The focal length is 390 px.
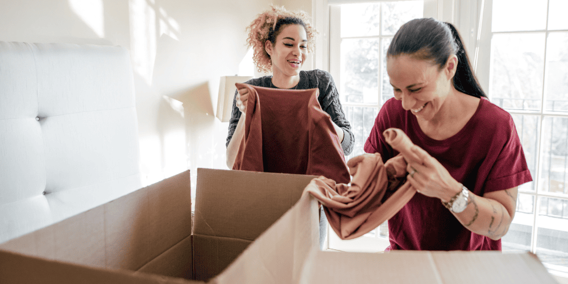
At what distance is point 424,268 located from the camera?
360 mm

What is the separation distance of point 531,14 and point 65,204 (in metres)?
2.46

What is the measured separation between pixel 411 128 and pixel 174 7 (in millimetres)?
1591

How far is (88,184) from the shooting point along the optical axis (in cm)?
150

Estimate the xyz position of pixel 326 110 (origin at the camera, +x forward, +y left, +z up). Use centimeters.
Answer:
(171, -19, 14)

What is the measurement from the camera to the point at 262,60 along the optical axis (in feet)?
6.06

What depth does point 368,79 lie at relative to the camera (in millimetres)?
2727

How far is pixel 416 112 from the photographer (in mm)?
942

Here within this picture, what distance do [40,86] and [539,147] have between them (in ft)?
8.08

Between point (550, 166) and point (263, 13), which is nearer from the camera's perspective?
point (263, 13)

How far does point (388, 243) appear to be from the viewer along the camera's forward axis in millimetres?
2751

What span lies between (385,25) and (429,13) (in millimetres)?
300

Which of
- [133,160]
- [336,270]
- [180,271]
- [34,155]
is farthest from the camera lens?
[133,160]

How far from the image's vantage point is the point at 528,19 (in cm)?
211

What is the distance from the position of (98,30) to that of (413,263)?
1.70 meters

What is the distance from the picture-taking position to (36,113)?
1.33 metres

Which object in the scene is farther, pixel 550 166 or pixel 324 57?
pixel 324 57

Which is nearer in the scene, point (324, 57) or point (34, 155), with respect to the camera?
point (34, 155)

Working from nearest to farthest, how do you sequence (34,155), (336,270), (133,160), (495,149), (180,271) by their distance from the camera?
(336,270) → (180,271) → (495,149) → (34,155) → (133,160)

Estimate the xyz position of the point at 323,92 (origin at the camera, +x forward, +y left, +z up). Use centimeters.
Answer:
(175, -18, 23)

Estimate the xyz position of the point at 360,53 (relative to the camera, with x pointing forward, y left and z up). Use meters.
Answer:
(2.73, -0.55, 0.64)

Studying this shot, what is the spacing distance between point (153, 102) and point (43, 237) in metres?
1.67

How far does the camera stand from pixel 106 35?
1.73 meters
